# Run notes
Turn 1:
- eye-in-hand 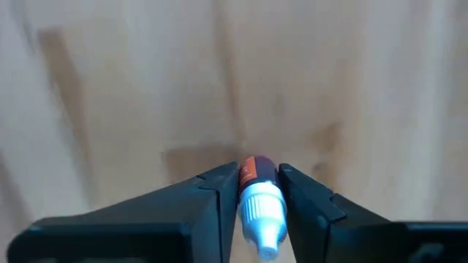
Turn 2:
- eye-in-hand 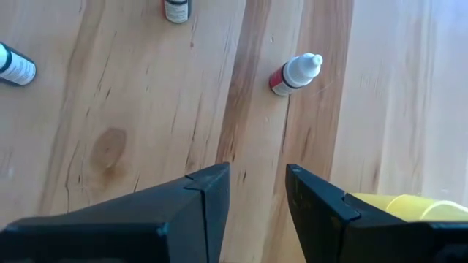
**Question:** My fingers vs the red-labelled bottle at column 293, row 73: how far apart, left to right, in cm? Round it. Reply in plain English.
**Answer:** Roughly 2cm to the right for the red-labelled bottle at column 293, row 73.

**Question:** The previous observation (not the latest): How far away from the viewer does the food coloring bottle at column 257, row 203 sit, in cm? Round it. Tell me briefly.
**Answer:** Close to 8cm.

